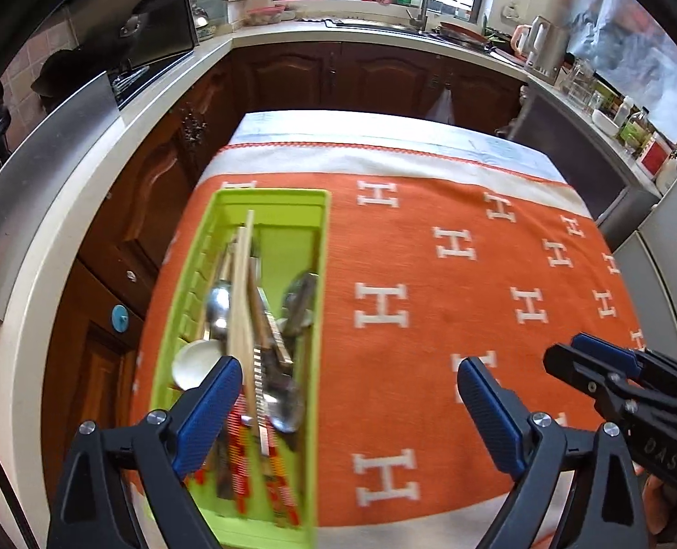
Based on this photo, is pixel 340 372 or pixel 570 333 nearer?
pixel 340 372

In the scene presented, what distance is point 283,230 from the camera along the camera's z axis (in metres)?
0.287

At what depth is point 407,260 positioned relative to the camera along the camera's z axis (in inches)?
10.94

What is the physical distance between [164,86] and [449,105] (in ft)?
3.092

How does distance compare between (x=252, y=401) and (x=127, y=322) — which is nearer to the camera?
(x=252, y=401)

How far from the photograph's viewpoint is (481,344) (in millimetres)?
232

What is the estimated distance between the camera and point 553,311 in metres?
0.255

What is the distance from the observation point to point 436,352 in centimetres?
22.8

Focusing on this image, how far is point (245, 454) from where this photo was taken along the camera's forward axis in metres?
0.164

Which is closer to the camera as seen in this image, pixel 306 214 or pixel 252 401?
pixel 252 401

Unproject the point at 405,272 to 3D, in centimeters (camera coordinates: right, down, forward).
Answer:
(6.5, -0.2, 27.0)

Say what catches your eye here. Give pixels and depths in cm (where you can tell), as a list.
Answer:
- small white spoon (194, 362): 19.0 cm
- pale countertop (275, 31)
- orange cloth (439, 257): 28.2 cm
- lime-green utensil tray (318, 266)

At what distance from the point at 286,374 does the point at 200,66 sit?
648 mm

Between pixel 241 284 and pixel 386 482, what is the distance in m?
0.193

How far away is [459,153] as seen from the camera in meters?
0.413

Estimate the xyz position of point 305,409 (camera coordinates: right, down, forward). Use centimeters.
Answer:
(-2.2, 8.8, 16.8)

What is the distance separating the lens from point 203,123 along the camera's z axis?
559 millimetres

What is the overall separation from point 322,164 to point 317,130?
11.0 cm
